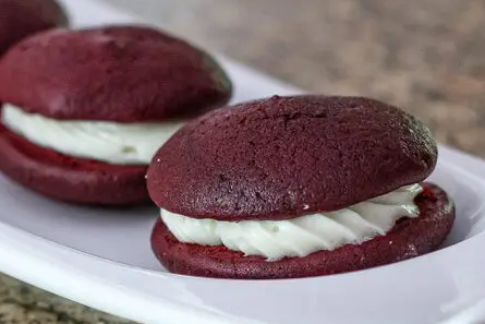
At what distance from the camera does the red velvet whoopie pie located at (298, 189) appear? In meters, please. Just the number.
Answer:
0.433
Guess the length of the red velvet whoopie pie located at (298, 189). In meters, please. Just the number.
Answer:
0.072
